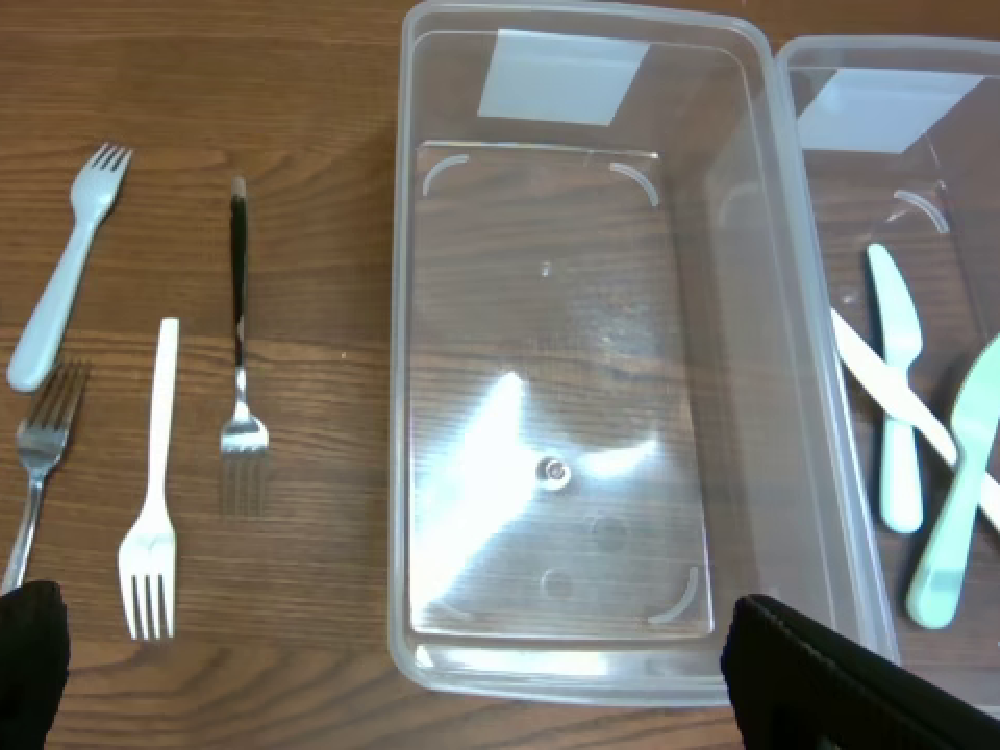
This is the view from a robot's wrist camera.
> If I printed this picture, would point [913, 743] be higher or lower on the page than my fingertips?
lower
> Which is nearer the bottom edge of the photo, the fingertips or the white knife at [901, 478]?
the fingertips
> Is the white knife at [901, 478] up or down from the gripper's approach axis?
down
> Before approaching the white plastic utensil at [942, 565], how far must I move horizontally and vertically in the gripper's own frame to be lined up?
right 280 millimeters, down 167 millimeters
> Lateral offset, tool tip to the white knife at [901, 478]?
right 270 millimeters
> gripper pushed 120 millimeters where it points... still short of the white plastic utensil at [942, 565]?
yes
